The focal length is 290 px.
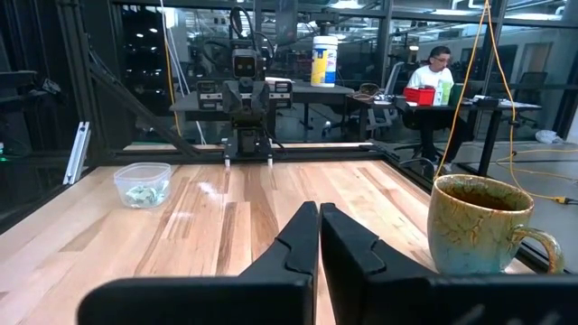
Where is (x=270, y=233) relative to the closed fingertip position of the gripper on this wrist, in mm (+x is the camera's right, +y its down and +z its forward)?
(-45, 87, 341)

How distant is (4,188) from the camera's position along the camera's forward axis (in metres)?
0.60

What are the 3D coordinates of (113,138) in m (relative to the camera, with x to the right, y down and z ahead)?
(-0.463, -0.067, 0.749)

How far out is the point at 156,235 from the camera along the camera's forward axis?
0.44 metres

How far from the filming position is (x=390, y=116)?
117.28 inches

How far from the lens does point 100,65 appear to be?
63.6 cm

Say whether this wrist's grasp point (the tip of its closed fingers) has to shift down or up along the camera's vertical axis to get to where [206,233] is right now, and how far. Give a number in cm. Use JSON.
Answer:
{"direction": "down", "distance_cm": 8.5}

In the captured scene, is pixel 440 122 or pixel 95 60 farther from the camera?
pixel 440 122

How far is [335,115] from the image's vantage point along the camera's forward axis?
11.180 ft

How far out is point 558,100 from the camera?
3802mm

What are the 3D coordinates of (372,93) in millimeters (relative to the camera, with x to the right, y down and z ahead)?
(748, -671, 2761)

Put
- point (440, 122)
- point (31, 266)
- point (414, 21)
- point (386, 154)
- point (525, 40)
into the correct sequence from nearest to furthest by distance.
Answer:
1. point (31, 266)
2. point (386, 154)
3. point (440, 122)
4. point (414, 21)
5. point (525, 40)

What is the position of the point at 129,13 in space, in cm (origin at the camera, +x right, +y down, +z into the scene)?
(-177.0, -164.0, 314.0)

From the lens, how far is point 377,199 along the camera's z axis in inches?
22.40

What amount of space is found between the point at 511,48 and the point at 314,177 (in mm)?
4491

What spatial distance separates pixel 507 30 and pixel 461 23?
787mm

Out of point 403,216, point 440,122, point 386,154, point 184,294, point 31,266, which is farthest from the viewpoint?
point 440,122

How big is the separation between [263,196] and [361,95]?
231.9 centimetres

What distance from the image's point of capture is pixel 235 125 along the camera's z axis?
2.410 feet

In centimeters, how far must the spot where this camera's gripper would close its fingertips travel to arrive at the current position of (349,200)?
46.6

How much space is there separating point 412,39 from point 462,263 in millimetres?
3815

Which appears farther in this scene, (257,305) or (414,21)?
(414,21)

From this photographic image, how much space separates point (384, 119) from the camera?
303.7 centimetres

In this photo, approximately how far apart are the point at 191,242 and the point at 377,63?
3.53 meters

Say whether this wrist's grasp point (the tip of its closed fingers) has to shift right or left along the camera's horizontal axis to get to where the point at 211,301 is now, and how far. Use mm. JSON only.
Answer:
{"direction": "left", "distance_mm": 21}

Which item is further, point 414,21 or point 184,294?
point 414,21

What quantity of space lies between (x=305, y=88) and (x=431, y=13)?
3.11m
